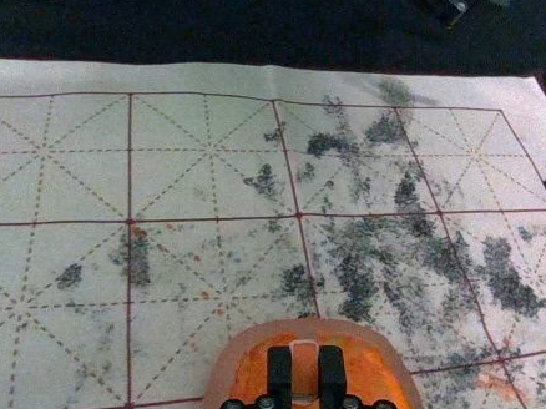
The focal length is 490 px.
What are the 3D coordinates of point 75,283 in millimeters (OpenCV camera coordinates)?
(-100, 40, 250)

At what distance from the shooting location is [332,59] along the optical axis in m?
0.399

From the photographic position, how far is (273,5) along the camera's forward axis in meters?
0.426

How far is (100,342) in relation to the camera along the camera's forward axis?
0.236 metres

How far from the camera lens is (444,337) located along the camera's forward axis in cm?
27.2

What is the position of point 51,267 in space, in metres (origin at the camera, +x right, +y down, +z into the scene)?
(-0.113, 0.032, 0.253)

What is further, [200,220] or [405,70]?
[405,70]

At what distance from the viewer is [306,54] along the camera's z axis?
0.396 m

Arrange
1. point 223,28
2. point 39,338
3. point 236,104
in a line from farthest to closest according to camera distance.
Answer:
point 223,28
point 236,104
point 39,338

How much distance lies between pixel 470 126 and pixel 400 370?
0.740 ft

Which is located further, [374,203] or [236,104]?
[236,104]

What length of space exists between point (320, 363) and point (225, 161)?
18.7 cm

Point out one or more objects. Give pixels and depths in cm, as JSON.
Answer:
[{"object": "dish", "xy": [399, 378], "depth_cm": 23.4}, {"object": "small block", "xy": [303, 370], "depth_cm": 15.2}]

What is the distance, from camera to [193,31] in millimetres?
385

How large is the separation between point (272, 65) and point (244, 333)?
0.726ft

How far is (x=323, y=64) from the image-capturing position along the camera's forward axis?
0.393 metres

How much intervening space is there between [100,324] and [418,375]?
6.48 inches

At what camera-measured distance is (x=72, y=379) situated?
0.225m
